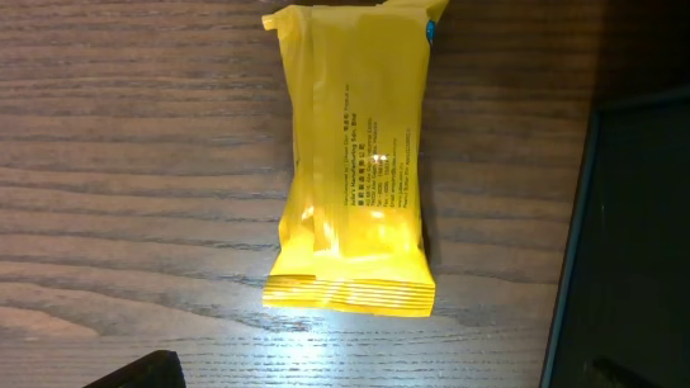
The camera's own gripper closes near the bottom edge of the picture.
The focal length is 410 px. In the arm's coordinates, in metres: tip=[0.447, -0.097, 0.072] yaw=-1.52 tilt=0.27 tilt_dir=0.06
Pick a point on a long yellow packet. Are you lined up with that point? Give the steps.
Long yellow packet: at (350, 266)
Going straight down, the gripper lands at: (375, 289)
Offset right in the picture: about -0.010 m
Offset up in the picture: about 0.009 m
Picture right, in the arm's axes = (cos(yaw), sin(yaw)) = (cos(-1.52), sin(-1.52)) = (0.051, -0.999)
Picture up, in the arm's axes = (-sin(yaw), cos(yaw)) = (0.999, 0.051)
Move = offset right * picture right + offset up * picture up = -0.010 * (0.051, -0.999) + 0.009 * (0.999, 0.051) = (0.008, 0.010) m
New position = tip + move = (0.447, -0.097) + (0.008, 0.010) = (0.455, -0.087) m
Length of the move = sqrt(0.008^2 + 0.010^2) = 0.013 m
Lined up (within 0.02 m)? 0.013 < 0.02, so yes
